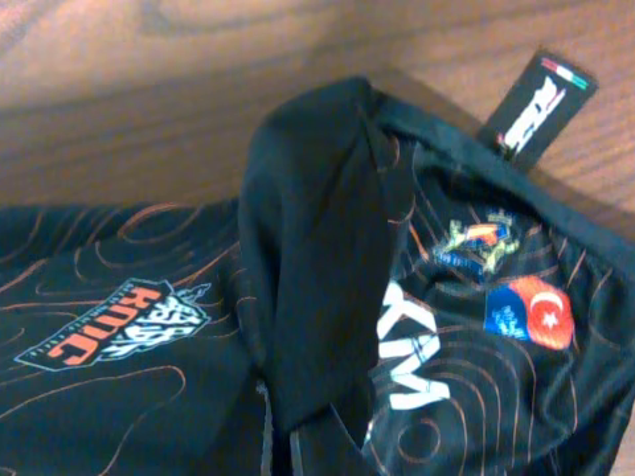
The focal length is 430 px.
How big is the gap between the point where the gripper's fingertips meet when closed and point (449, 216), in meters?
0.149

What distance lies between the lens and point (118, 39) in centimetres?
21.8

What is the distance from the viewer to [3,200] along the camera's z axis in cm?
24.3

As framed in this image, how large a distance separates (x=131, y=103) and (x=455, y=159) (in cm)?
17.1

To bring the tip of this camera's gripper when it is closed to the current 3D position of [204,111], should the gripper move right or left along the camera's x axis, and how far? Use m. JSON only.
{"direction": "left", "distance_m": 0.051}

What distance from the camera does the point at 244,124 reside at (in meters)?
0.221

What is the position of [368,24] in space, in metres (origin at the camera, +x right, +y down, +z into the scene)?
(0.024, -0.102, 0.207)

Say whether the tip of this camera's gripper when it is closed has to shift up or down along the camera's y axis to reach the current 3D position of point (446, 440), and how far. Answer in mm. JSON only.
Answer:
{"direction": "down", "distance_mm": 71}

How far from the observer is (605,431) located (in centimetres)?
22.3

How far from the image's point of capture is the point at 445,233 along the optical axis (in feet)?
0.709

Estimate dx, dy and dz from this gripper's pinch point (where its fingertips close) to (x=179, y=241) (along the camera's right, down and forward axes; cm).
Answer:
(-6.9, -3.3, 14.2)

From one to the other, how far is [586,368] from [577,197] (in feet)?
0.273

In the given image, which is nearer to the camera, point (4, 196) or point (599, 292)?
point (599, 292)

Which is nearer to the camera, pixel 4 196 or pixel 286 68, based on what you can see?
pixel 286 68

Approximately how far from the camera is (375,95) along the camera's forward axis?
209 millimetres

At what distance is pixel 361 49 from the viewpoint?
209mm

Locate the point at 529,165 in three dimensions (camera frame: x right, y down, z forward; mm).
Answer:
(100, -34, 212)

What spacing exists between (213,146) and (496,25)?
0.482 ft

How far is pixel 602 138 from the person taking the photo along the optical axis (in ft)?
0.681

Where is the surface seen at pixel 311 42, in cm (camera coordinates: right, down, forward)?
(-0.3, -9.6, 21.1)

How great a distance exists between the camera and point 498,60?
20.5 cm

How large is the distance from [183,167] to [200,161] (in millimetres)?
10

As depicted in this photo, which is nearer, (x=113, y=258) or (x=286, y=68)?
(x=286, y=68)

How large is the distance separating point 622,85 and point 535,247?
8.0 centimetres

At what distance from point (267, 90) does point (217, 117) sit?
3.0 cm
